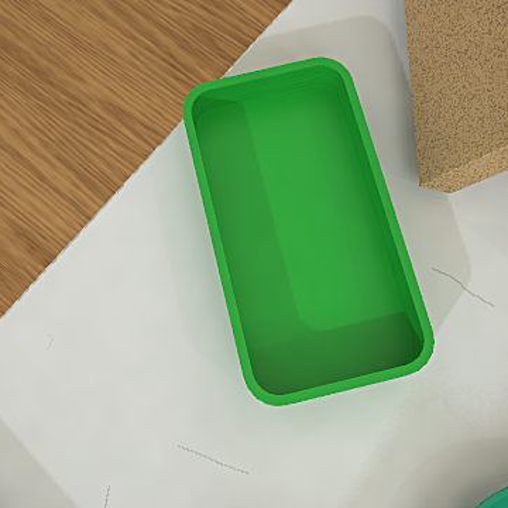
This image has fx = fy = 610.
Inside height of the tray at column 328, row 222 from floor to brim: 0.02 meters
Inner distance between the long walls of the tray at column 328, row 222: 0.08 meters
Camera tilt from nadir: 15°
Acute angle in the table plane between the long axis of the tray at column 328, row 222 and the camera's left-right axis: 76°
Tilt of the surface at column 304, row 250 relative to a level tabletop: 0°
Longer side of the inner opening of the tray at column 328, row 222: 0.15 meters
